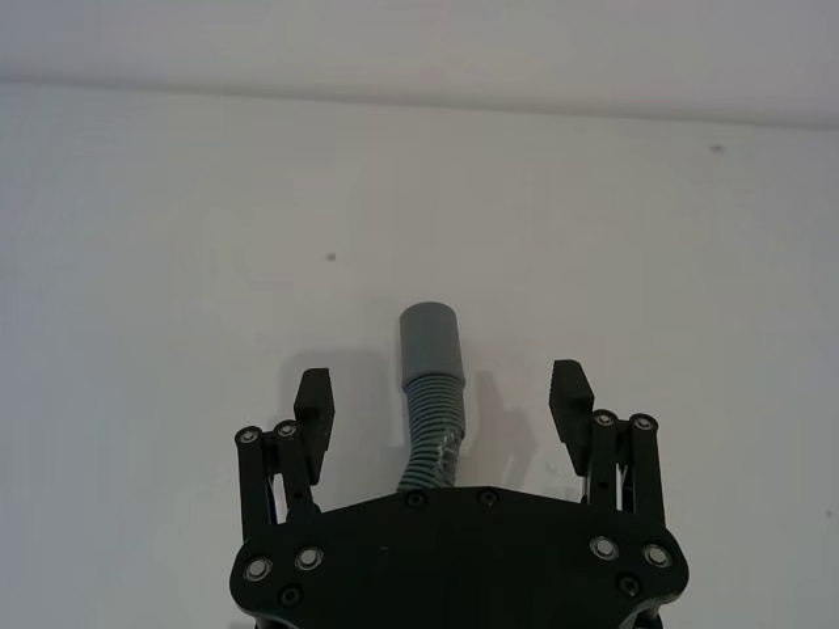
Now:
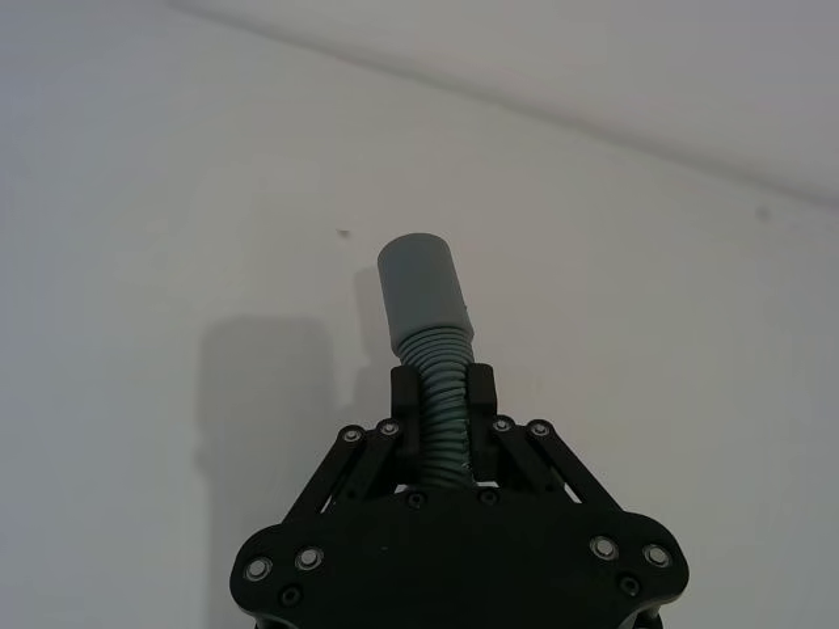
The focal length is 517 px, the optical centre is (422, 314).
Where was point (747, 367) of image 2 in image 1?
[715, 299]
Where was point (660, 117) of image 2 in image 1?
[603, 81]
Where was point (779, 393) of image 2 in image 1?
[747, 316]
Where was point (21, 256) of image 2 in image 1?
[65, 342]
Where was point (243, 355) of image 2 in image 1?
[260, 385]
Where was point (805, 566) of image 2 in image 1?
[779, 466]
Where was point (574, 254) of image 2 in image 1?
[538, 231]
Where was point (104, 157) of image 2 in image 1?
[114, 242]
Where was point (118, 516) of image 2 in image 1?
[184, 536]
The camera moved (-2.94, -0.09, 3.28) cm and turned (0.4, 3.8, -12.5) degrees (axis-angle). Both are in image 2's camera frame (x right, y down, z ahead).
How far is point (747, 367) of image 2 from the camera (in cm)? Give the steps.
Match in image 1: (715, 299)
Lens distortion: small
With the camera's turn undone = (715, 299) rotated by (-0.4, -3.8, 12.5) degrees = (668, 361)
Shift in x = 668 − 747 = -79 px
Pixels from centre = 668 − 422 = 246 px
Depth = (focal length × move right − pixels from centre × move ahead) ÷ shift = (517 × (-2.94) − 246 × 3.28) ÷ (-79) = (-1519.98 − 806.88) ÷ (-79) = -2326.86 ÷ (-79) = 29.5 cm
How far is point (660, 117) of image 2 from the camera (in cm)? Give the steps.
Match in image 1: (603, 81)
Lens distortion: small
With the camera's turn undone = (603, 81) rotated by (-0.4, -3.8, 12.5) degrees = (609, 131)
Shift in x = 609 − 660 = -51 px
Pixels from centre = 609 − 422 = 187 px
Depth = (focal length × move right − pixels from centre × move ahead) ÷ shift = (517 × (-2.94) − 187 × 3.28) ÷ (-51) = (-1519.98 − 613.36) ÷ (-51) = -2133.34 ÷ (-51) = 41.8 cm
